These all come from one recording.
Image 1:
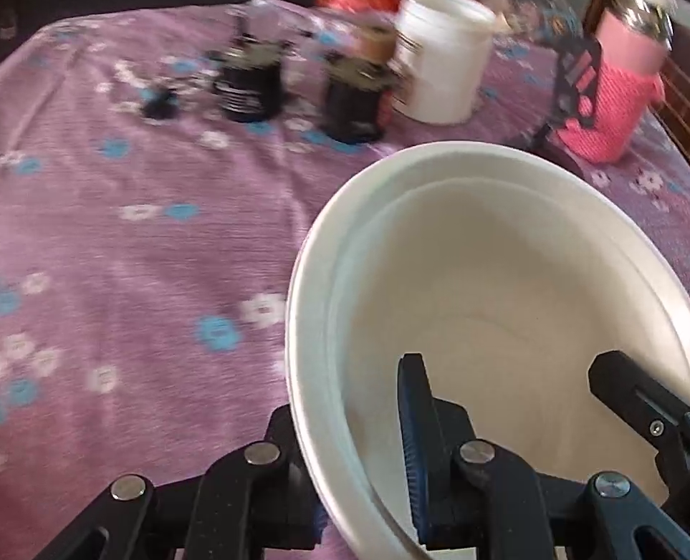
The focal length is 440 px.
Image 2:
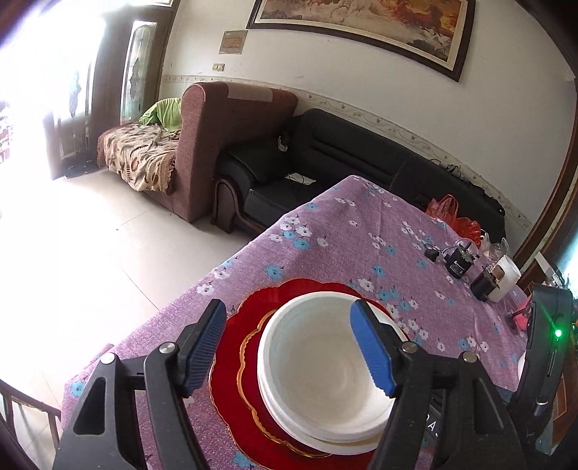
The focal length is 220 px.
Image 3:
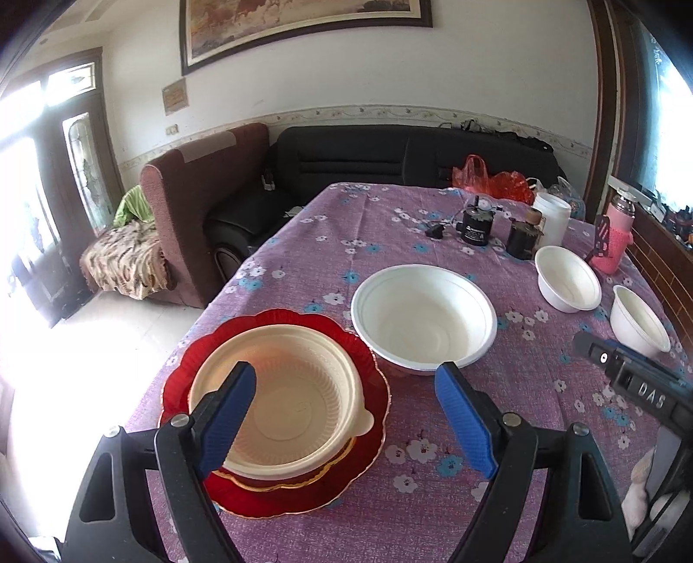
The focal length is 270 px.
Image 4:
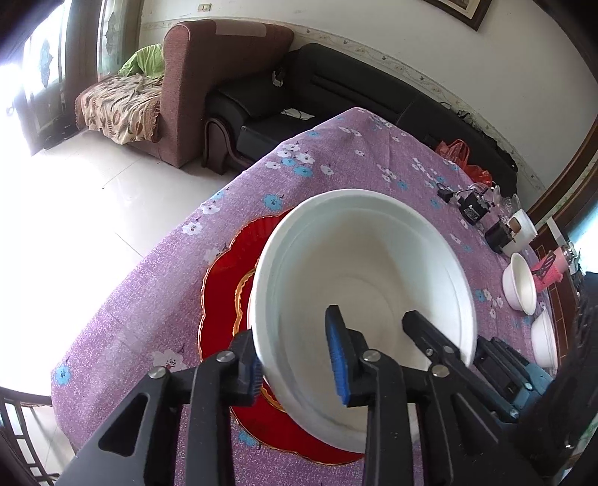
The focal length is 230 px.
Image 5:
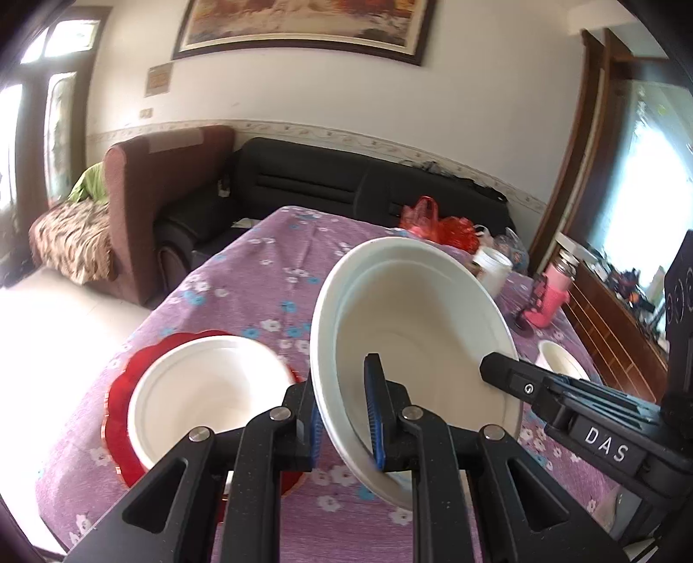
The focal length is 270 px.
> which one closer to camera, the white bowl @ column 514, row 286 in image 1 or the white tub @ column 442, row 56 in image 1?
the white bowl
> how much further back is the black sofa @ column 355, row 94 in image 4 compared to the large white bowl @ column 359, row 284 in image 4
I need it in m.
0.998 meters
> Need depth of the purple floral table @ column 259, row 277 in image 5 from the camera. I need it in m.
0.434 meters
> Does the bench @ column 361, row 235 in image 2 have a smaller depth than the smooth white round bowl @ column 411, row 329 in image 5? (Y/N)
N
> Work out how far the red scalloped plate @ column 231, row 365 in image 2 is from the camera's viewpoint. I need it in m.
0.154 meters
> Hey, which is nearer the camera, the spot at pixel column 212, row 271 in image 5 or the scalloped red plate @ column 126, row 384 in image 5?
the scalloped red plate @ column 126, row 384 in image 5
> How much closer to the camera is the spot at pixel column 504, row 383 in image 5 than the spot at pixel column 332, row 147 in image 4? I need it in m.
0.233 meters
